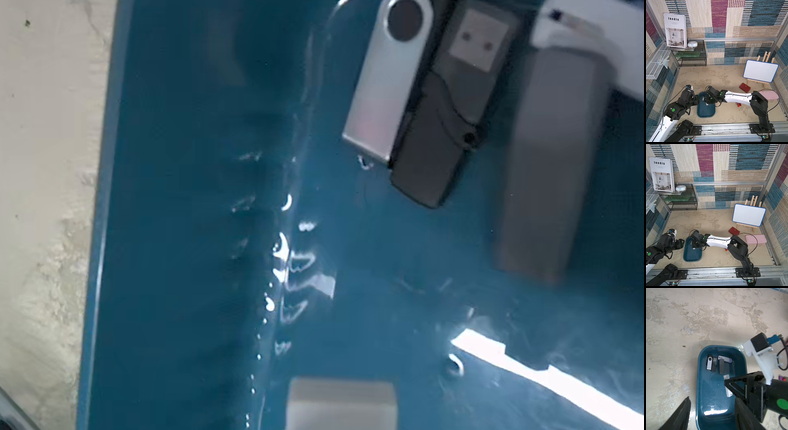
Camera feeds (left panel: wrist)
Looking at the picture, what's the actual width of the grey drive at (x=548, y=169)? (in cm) 1.9
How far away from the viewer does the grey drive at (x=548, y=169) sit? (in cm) 13.4
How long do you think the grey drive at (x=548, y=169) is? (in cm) 5.3
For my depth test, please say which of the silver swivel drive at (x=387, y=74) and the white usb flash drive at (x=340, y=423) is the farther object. silver swivel drive
